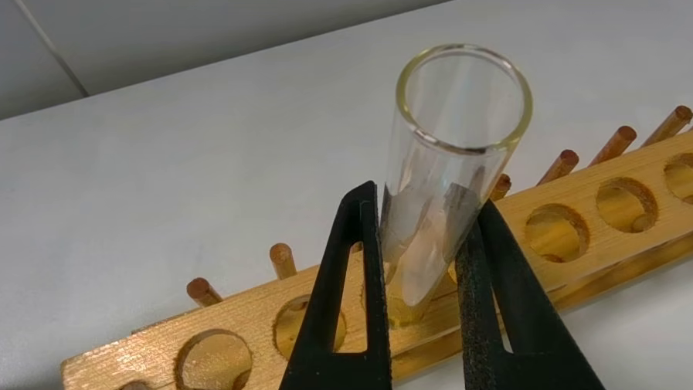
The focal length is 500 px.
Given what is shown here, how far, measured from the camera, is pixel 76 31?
287 millimetres

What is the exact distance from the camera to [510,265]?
98mm

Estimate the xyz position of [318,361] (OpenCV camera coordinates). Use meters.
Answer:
(-0.004, 0.027, 0.081)

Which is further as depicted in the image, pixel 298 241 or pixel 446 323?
pixel 298 241

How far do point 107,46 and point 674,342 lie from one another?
13.59 inches

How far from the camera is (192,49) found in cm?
32.2

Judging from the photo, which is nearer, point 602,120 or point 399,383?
point 399,383

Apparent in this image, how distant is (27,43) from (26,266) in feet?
0.40

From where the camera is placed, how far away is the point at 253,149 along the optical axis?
0.956 feet

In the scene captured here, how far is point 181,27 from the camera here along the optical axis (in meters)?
0.31

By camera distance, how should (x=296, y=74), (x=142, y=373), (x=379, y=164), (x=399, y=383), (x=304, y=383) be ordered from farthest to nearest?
(x=296, y=74), (x=379, y=164), (x=399, y=383), (x=142, y=373), (x=304, y=383)

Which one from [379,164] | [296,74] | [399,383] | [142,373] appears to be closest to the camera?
[142,373]

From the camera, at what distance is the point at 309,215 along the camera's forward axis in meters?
0.27

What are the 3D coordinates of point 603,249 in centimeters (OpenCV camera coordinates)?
(8.7, 1.8, 16.3)

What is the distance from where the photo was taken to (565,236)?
170mm

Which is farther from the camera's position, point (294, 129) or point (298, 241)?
point (294, 129)

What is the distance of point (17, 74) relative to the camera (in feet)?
0.97

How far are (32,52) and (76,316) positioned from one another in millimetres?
152

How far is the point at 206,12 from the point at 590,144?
240 mm

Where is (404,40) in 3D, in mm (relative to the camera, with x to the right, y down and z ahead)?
(39, -101, 330)

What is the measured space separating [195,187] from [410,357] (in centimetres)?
14.9

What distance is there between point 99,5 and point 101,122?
0.215ft

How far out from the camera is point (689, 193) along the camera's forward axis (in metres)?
0.18
